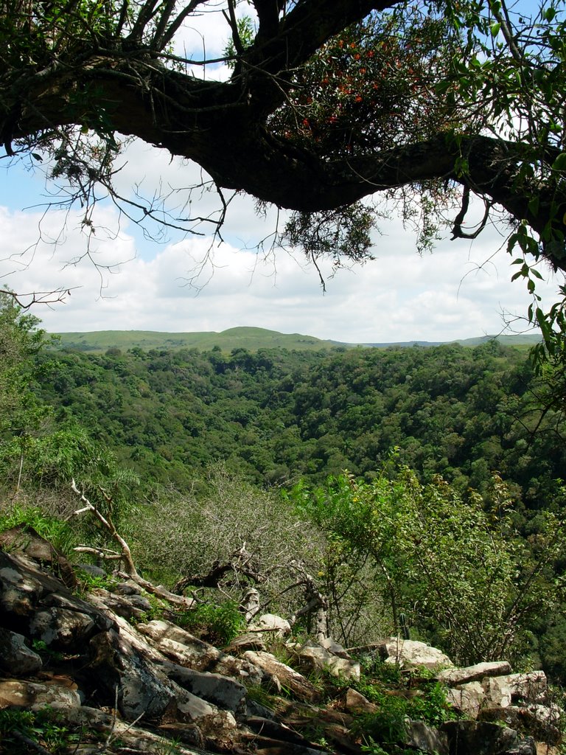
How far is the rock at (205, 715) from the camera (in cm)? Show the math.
Opposite edges: (173, 706), (236, 738)
Real size ≈ 29.8 cm
Apparent size = sqrt((236 - 173)^2 + (738 - 706)^2) = 71 px
Focal length ≈ 560 px
Distance from the camera = focal length * real size / apparent size = 560 * 29.8 / 71 = 235.0 cm
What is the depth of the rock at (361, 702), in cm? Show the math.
Opposite edges: (346, 689), (376, 712)
Real size ≈ 20.9 cm
Apparent size = sqrt((376 - 346)^2 + (712 - 689)^2) = 38 px
Distance from the camera = focal length * real size / apparent size = 560 * 20.9 / 38 = 308.0 cm
